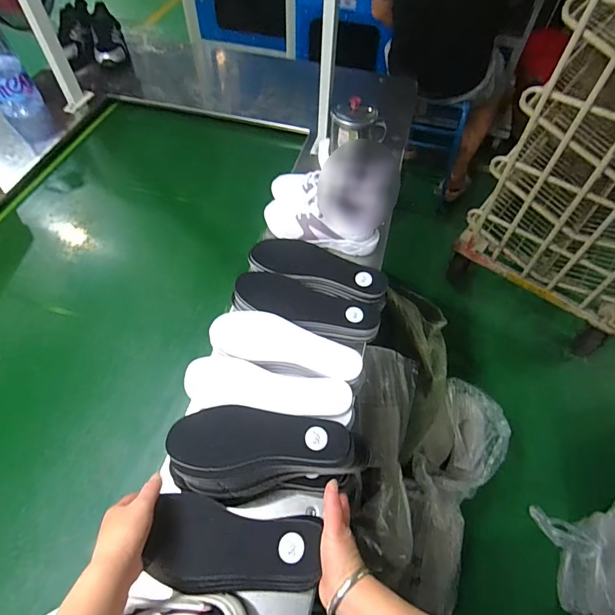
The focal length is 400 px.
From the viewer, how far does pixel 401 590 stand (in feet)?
3.255

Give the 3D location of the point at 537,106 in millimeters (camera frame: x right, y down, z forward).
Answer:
(630, -548, 1089)

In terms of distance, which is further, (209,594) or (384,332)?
(384,332)

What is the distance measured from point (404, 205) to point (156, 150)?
1.409 m

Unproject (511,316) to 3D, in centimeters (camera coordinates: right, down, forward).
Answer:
(91.0, 4.1, 177.9)

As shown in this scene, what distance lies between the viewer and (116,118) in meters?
1.048

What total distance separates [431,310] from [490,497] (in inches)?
24.67

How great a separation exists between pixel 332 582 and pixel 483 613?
98.8cm

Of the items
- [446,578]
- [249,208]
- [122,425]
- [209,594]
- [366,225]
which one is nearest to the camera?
[209,594]

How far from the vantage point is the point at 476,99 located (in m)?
1.598

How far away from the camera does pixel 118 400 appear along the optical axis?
62.2 centimetres

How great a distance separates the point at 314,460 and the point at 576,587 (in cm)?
104.4

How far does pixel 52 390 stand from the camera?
0.622 meters

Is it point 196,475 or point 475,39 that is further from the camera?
point 475,39

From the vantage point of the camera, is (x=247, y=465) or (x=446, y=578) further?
(x=446, y=578)

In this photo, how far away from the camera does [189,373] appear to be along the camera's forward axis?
571 millimetres

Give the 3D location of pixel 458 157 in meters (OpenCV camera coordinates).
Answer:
(0.711, -0.704, 1.876)

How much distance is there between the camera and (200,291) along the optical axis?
762 mm

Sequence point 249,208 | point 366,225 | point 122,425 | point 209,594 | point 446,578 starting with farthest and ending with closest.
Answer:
point 446,578
point 249,208
point 366,225
point 122,425
point 209,594

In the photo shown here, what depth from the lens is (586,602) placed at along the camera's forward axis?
1.007 m

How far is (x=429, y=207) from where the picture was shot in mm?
2020

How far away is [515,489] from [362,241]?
1050 mm

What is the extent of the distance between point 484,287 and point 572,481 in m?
0.913
